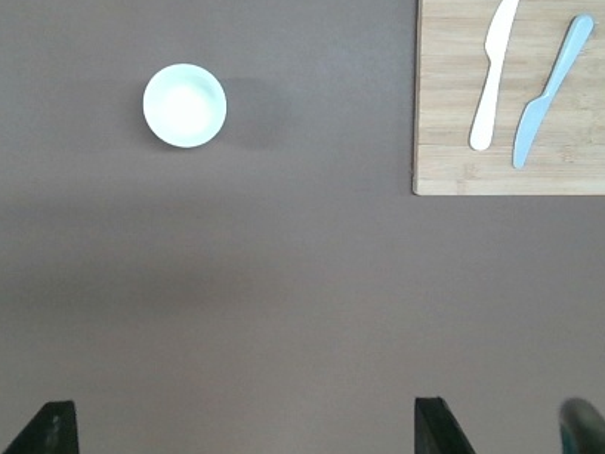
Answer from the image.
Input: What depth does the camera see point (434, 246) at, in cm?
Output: It's about 64.2 centimeters away.
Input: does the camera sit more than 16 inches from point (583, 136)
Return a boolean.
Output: true
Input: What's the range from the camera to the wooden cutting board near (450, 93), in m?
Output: Maybe 0.601 meters.
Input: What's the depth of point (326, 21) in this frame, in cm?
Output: Estimated at 59.1 centimeters.
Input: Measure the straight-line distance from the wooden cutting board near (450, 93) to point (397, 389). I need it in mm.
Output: 337 millimeters or so.
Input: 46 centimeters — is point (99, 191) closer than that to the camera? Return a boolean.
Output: false
